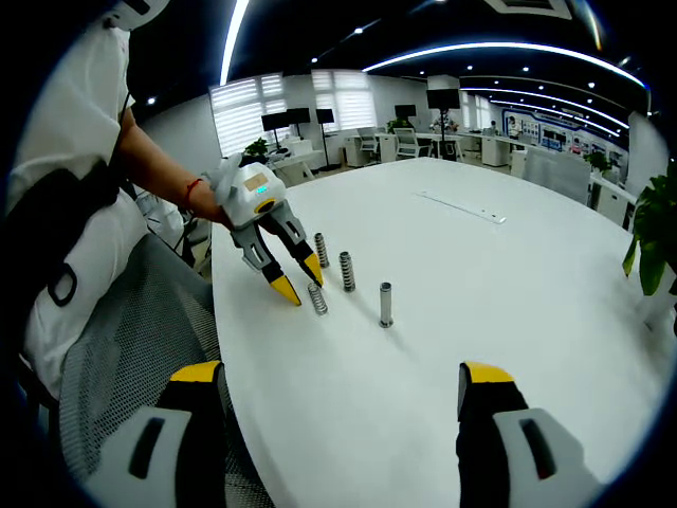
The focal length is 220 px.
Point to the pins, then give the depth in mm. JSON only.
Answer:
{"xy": [386, 306], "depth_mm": 235}

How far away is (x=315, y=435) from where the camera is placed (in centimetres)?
15.5

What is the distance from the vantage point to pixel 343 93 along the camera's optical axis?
422.8 cm

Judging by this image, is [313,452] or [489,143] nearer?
[313,452]

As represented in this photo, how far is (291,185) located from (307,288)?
303.4 cm

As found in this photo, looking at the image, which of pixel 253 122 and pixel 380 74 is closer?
pixel 253 122

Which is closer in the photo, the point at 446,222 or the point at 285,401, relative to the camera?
the point at 285,401

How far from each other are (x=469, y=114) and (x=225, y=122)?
658.3 cm

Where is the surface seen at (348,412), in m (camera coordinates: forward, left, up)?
(0.173, -0.005, -0.139)

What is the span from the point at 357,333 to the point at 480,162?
19.691 ft

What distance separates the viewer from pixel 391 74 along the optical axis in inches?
171.84

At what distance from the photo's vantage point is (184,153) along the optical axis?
3.25 m

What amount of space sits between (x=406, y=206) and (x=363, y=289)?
0.33 meters

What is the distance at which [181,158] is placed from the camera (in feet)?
10.67

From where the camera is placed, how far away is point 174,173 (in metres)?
0.24

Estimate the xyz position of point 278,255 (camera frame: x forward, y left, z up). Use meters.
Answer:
(0.430, 0.128, 0.013)

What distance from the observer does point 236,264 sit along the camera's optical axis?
427 mm

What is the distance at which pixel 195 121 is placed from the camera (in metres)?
3.07
